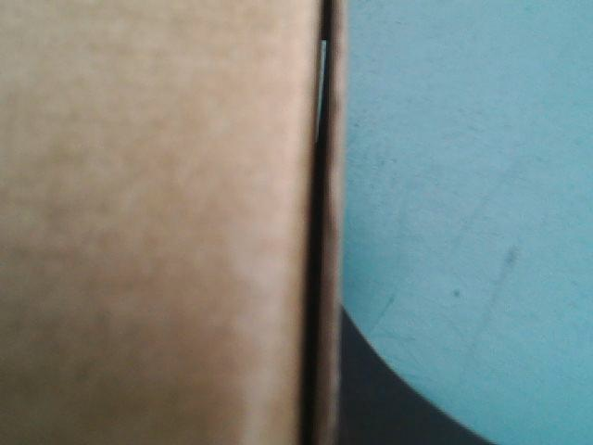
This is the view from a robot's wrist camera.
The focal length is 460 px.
1. From this vantage point, how far off is pixel <511, 31>?
About 0.264 m.
2. From the camera, how far is pixel <577, 187>?
About 0.263 m.
3. How far does the camera sit from pixel <365, 318>?
About 0.270 m.
4. What's the length of the vector from pixel <365, 318> to pixel <511, 31>?
About 0.186 m.
5. Give the depth of pixel <435, 154> relative to the camera.
About 0.267 m.
6. Let me know whether pixel <410, 136> is farther from the camera than 0.7 m.
No.
